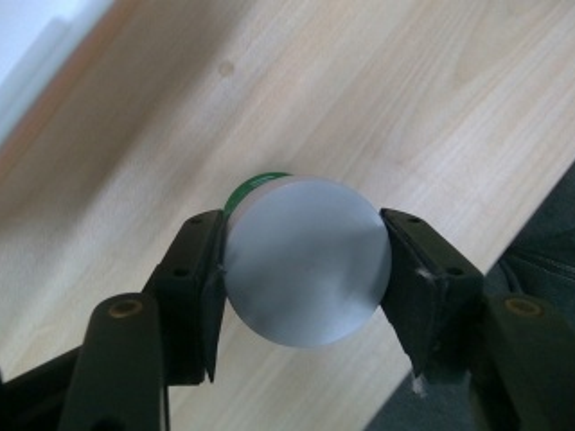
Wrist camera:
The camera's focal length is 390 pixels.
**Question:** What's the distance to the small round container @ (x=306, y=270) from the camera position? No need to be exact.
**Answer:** 4 in

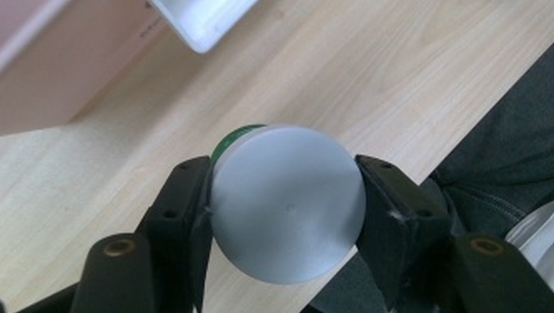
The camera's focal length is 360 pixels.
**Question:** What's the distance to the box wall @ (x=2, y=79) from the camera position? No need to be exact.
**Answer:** 3 in

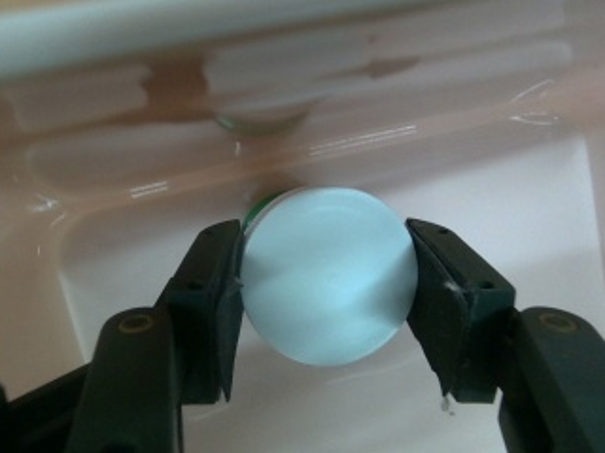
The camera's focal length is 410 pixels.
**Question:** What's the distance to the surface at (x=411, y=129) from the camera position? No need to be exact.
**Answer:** 6 in

